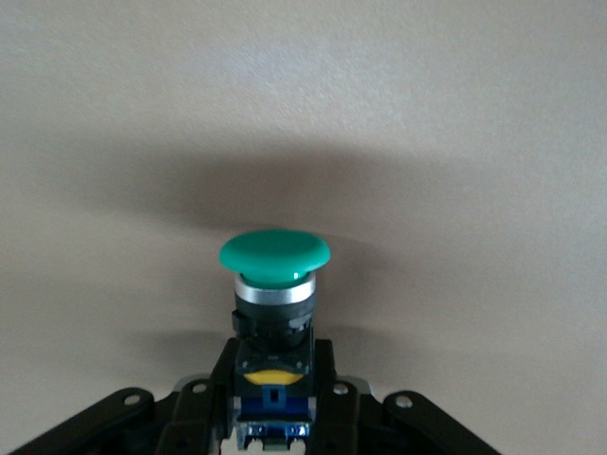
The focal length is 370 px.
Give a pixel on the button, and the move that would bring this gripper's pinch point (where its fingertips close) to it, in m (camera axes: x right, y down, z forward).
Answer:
(275,284), offset (0.001, -0.041, -0.041)

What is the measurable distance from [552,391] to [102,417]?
0.18 meters

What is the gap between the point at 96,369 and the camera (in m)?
0.16

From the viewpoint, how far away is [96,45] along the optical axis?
5.12 inches

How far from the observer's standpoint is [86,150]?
0.14m

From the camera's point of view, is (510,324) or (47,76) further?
(510,324)

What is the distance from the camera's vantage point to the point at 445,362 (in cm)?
16.1

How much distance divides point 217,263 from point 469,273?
104 mm

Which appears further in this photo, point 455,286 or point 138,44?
point 455,286

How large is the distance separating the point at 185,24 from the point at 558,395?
0.718 ft

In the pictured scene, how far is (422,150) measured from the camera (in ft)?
0.45

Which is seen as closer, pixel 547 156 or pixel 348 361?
pixel 547 156

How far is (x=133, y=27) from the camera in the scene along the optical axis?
5.06 inches

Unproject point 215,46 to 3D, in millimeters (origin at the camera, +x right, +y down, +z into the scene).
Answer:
(-32, -65, 130)

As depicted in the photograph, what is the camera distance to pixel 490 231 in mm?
146

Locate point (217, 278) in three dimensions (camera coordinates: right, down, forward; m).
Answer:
(-0.037, 0.020, 0.152)

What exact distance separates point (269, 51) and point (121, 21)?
53 mm

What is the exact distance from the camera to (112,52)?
13.1cm
